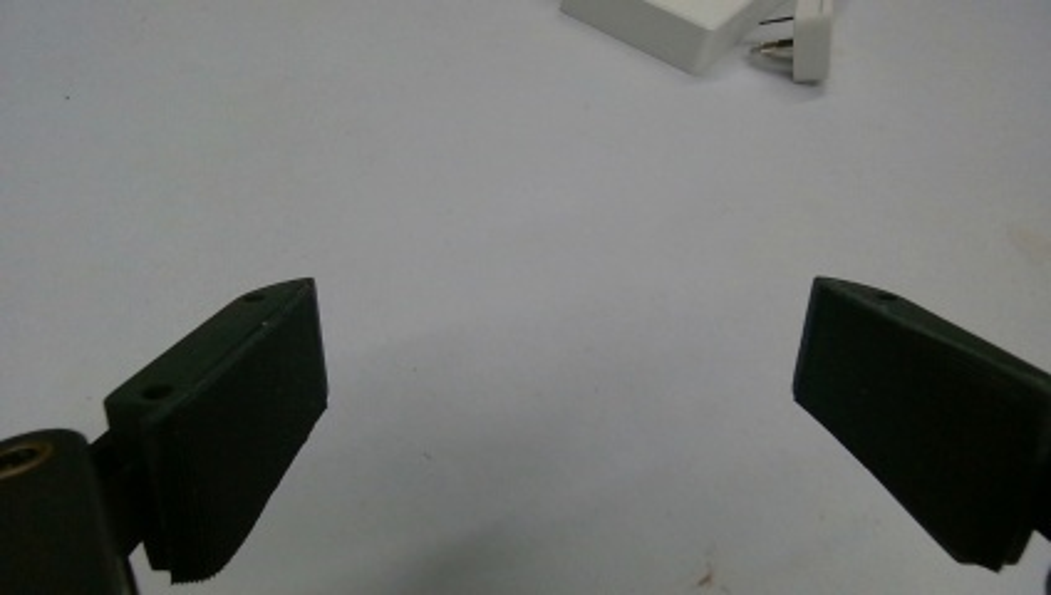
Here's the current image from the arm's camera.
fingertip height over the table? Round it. 5 centimeters
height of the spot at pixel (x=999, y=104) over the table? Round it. 0 centimeters
